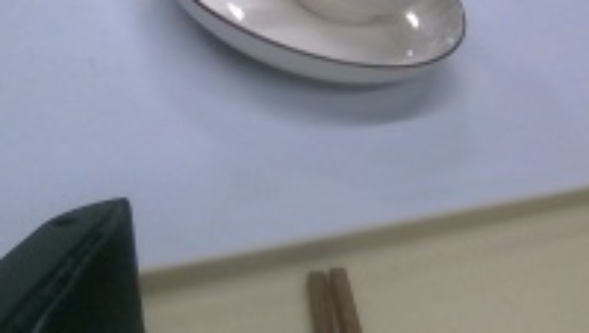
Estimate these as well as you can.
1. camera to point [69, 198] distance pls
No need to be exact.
It's about 24cm away.
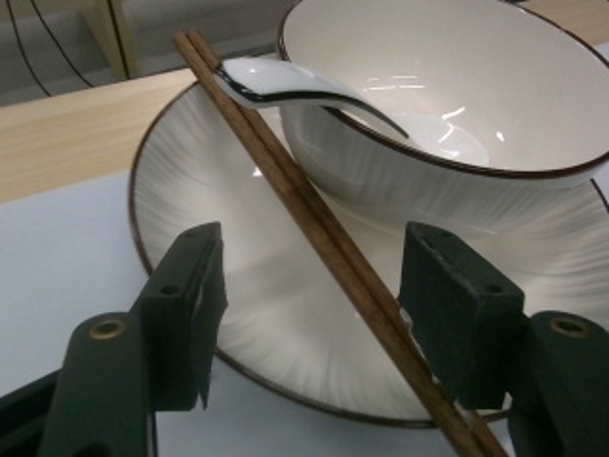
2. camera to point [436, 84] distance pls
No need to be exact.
It's about 18cm away.
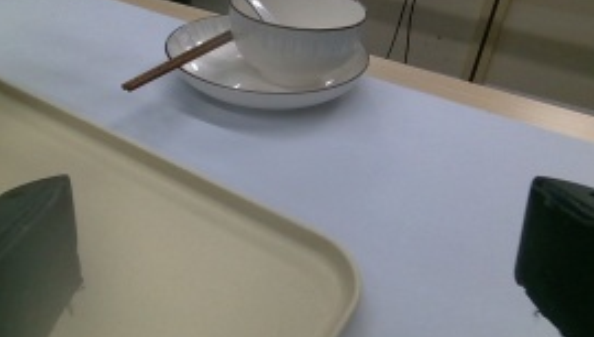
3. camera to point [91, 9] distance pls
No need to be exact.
It's about 55cm away.
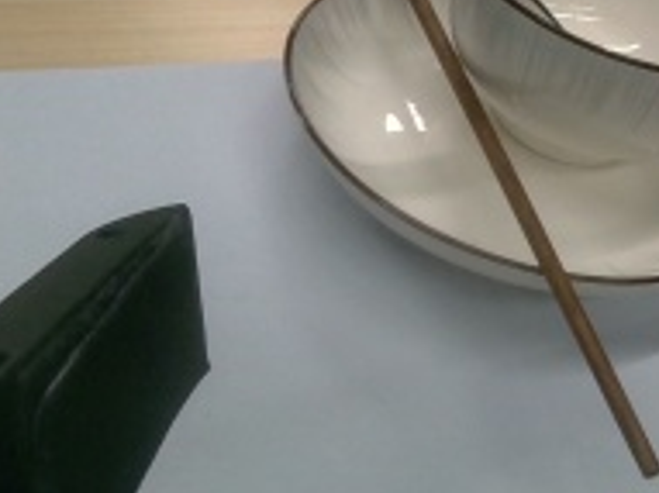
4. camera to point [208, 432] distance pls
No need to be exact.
It's about 20cm away.
